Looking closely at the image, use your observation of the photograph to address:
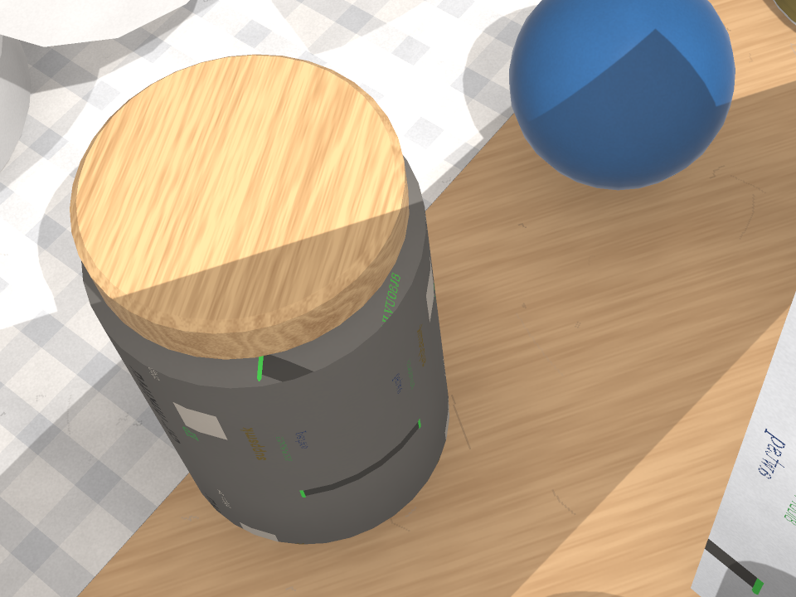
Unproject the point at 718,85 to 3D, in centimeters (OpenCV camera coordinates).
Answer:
(9.1, -6.0, 36.2)

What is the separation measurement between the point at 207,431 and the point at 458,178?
15.4 cm

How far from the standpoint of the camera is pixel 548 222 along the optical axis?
0.401 meters

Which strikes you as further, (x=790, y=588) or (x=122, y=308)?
(x=790, y=588)

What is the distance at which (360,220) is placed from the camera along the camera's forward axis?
259mm

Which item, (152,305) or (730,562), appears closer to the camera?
(152,305)

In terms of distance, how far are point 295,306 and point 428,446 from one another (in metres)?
0.101

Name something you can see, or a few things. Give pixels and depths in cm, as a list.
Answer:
- jar [270, 291]: 25.3 cm

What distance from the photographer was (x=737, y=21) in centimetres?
43.5

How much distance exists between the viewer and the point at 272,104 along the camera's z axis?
276 mm

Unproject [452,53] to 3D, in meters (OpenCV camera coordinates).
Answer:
(0.019, -0.084, 0.438)

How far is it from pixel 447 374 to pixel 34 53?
0.197 m

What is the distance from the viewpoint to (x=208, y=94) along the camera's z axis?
0.279m

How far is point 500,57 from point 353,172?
0.184 m

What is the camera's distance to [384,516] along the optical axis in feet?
1.138

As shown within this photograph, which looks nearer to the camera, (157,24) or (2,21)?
(2,21)

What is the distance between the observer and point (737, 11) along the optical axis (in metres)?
0.437

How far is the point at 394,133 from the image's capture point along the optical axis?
271 mm
